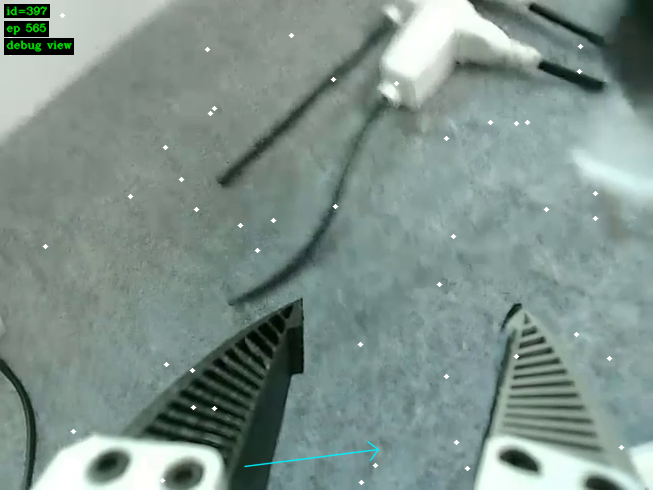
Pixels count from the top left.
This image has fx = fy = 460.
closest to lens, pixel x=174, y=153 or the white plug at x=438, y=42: The white plug at x=438, y=42.
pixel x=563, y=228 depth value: 0.180 m.
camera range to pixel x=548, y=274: 0.176 m.
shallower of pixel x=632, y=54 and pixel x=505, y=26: Pixel x=632, y=54.
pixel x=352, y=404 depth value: 0.186 m.
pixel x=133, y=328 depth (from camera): 0.241 m.
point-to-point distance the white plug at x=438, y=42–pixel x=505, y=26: 0.045 m.
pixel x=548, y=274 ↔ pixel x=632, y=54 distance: 0.105 m.
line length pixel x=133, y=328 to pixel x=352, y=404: 0.126 m.
